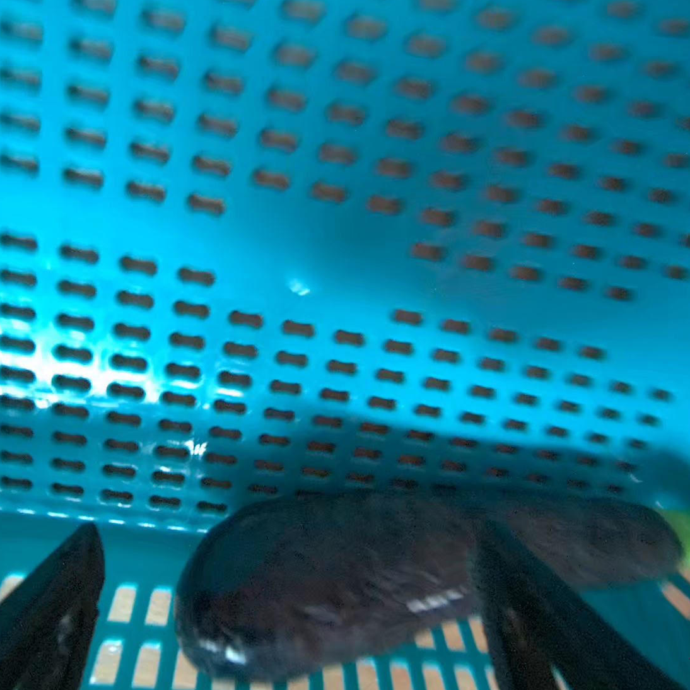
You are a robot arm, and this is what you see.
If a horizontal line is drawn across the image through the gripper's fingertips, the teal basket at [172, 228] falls above it.
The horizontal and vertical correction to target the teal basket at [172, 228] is 29 mm left and 53 mm up.
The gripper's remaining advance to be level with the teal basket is 45 mm.
